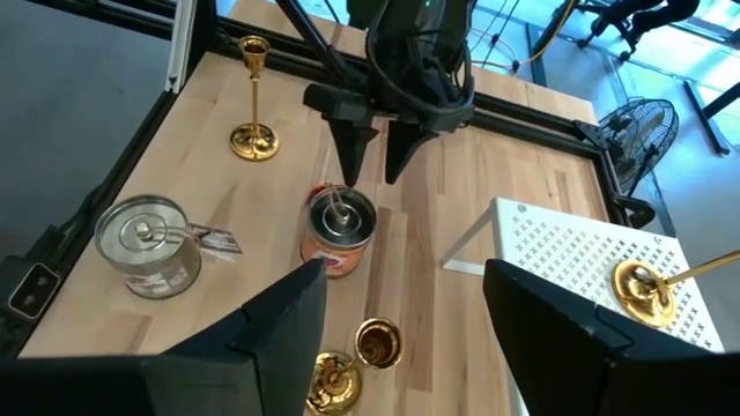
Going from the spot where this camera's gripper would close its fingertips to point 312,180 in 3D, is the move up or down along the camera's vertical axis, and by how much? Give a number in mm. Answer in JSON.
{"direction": "up", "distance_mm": 56}

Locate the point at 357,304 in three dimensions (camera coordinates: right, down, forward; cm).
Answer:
(-2.3, 11.7, 45.0)

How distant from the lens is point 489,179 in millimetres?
618

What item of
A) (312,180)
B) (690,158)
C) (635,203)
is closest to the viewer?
(312,180)

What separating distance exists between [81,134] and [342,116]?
1.519 meters

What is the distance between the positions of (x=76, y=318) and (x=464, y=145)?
574 millimetres

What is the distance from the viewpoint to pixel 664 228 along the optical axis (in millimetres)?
2009

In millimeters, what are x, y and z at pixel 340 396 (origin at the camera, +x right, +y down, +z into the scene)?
(-38, 195, 383)

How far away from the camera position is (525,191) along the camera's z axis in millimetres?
627

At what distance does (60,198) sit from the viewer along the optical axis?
123.7 cm

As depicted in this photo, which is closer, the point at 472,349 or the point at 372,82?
the point at 372,82

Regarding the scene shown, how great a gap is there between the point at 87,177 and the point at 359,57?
1177mm

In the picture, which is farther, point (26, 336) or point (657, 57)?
point (657, 57)

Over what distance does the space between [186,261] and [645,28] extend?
3485 mm

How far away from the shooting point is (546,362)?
76 millimetres

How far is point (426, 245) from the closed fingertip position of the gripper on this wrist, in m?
0.416

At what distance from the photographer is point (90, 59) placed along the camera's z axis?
1573mm

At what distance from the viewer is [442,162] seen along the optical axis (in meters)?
0.611

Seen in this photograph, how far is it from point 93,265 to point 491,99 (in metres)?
0.670

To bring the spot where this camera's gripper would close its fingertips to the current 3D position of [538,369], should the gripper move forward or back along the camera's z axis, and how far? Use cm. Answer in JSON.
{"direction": "back", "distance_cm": 3.0}

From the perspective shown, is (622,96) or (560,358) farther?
(622,96)

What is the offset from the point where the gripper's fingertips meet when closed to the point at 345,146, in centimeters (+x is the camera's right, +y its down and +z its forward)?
(-4.3, -8.1, 26.9)

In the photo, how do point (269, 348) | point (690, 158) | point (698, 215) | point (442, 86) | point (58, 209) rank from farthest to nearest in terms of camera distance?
point (690, 158), point (698, 215), point (58, 209), point (442, 86), point (269, 348)

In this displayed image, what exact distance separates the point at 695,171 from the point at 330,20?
2.705 m

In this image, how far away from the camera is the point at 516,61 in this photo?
247.6 centimetres

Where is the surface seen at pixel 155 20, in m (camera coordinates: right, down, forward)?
(-0.354, -0.299, 0.589)

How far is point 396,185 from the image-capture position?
22.12 inches
